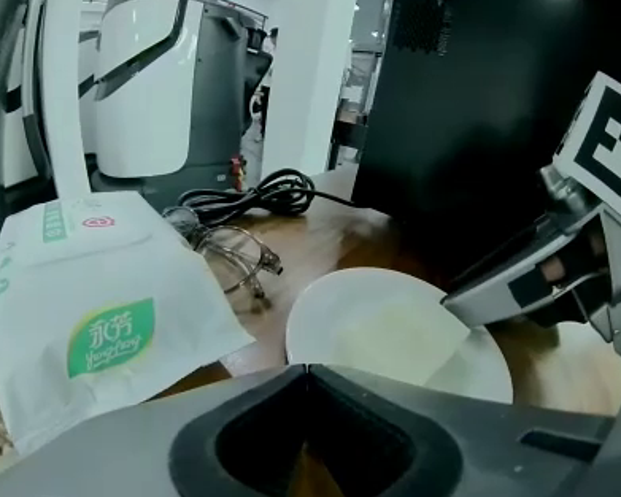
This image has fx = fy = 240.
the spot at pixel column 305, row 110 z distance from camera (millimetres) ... 1056
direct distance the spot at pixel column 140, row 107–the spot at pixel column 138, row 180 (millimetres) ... 347
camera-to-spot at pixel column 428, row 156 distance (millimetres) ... 272
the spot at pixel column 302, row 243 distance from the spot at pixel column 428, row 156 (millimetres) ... 190
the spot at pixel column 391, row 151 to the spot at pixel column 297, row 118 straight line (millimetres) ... 961
